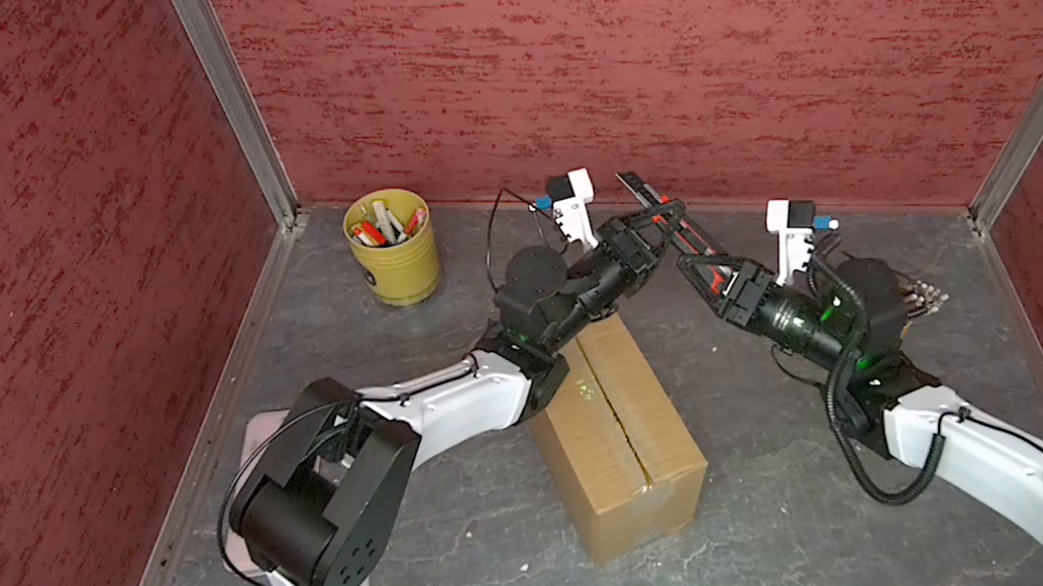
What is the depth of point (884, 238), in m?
1.201
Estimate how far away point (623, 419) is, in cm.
80.4
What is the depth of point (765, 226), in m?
0.756
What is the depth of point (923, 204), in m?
1.268
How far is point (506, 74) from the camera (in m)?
1.052
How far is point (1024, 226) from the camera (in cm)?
117.3
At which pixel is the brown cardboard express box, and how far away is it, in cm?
(638, 473), 76.4 cm
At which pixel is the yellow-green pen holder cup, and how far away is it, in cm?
(391, 230), 105.2 cm
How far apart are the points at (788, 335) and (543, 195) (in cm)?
28.9
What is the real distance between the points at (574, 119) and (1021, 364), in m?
0.748
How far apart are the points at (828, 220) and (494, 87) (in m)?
0.560
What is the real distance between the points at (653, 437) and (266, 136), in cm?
79.3
